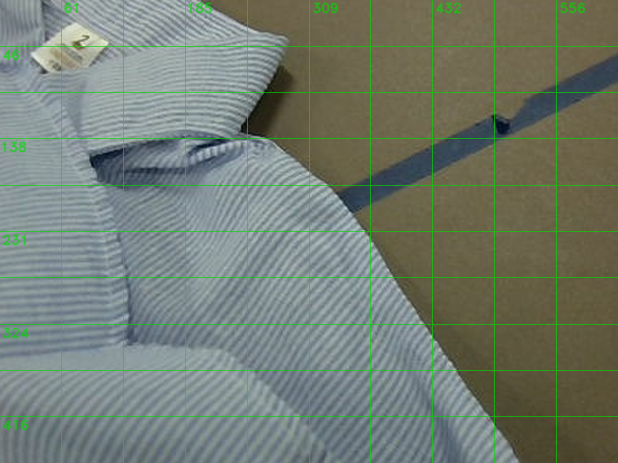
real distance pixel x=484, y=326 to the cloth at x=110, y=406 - 0.101 metres.
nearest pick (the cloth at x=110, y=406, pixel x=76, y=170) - The cloth at x=110, y=406.
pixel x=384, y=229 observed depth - 0.225 metres.
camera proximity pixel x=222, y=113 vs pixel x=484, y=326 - Pixel x=484, y=326.
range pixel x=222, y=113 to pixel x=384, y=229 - 0.071 metres.
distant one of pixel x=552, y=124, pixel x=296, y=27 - Pixel x=296, y=27.
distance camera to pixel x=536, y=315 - 0.196 metres.
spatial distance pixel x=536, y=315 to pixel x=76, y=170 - 0.156 metres.
